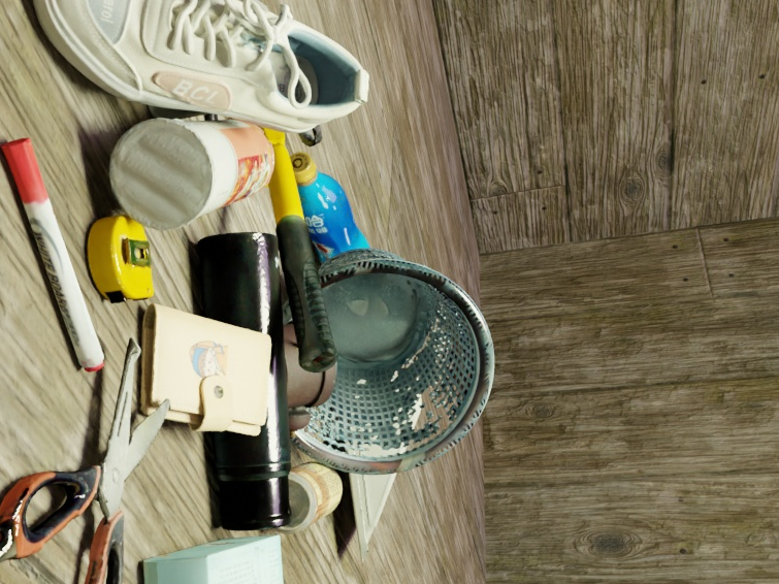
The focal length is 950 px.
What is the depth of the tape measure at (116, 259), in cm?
63.4
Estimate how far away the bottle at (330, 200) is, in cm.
111.5
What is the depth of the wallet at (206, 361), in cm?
70.9
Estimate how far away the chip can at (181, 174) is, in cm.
71.1
